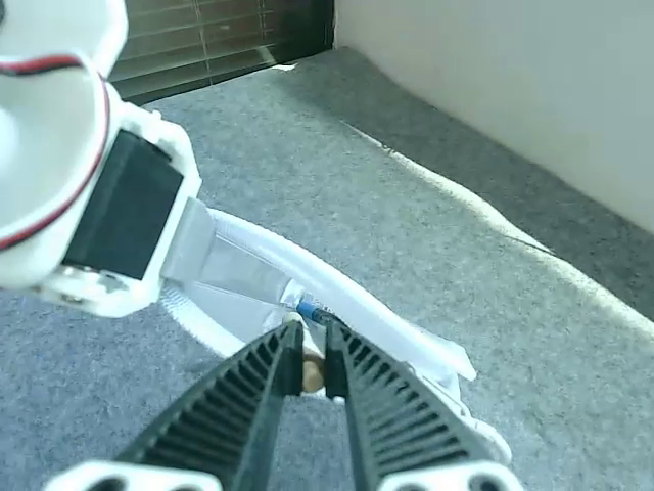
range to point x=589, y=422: 29.9cm
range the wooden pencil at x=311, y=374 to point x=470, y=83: 47.2cm
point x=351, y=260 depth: 39.5cm
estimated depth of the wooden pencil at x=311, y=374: 12.9cm
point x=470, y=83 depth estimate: 51.7cm
